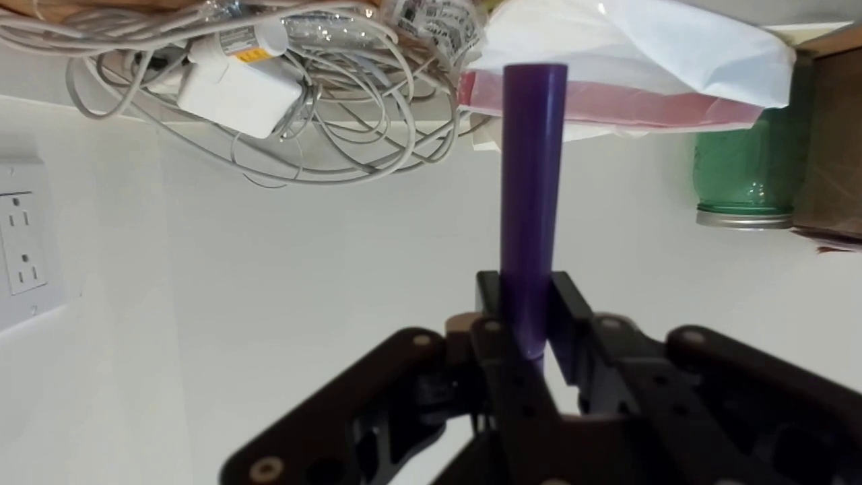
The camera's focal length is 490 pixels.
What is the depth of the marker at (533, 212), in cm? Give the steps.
True size ≈ 1.6 cm
Edges: (501, 211), (556, 214)
Size in pixels = √((556 − 501)² + (214 − 211)²) = 55 px
Distance from the camera = focal length × true size / size in pixels = 490 × 1.6 / 55 = 14.3 cm
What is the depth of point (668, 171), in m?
0.541
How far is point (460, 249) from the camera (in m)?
0.557
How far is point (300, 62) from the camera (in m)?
0.363
